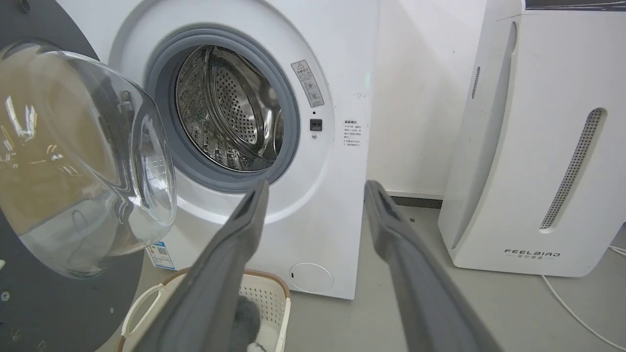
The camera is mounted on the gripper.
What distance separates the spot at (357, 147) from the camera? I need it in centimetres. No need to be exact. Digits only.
43
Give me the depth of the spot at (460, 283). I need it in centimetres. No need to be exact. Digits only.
68
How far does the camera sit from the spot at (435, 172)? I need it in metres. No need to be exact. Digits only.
0.95
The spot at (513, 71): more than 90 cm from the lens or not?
nope
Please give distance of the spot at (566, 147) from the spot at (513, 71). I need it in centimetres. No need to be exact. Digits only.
21
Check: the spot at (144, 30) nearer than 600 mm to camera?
yep
